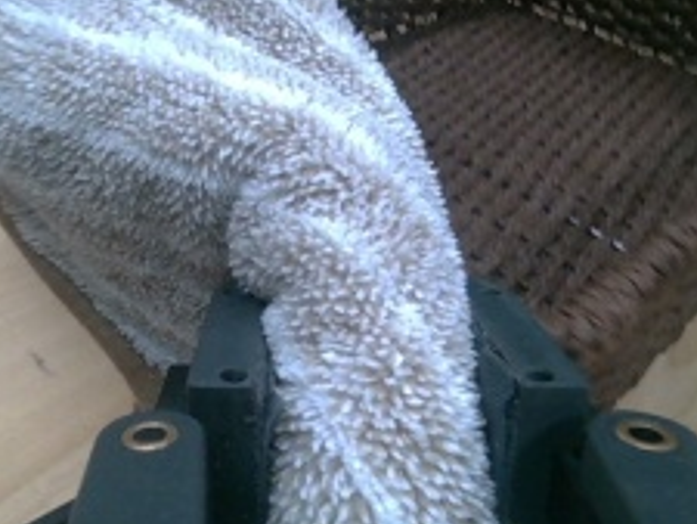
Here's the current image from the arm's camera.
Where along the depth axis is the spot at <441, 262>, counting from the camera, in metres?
0.094 m.

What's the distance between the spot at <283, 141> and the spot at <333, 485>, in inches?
1.8 in.

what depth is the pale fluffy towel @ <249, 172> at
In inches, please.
3.7 in.

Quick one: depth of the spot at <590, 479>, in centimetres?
7.1 cm.

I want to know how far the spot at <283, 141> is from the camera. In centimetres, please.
9.4 cm.

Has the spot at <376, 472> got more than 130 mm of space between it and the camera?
Nope.

